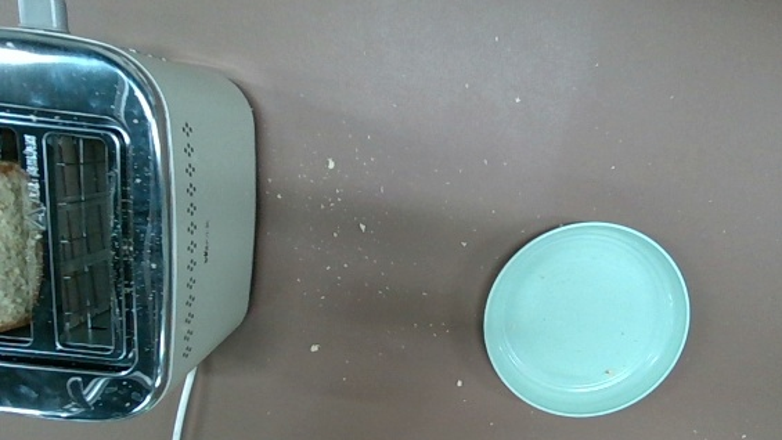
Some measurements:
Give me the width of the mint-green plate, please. 0.197 m
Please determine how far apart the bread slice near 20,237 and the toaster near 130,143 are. 0.099 m
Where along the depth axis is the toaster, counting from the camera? 0.314 m
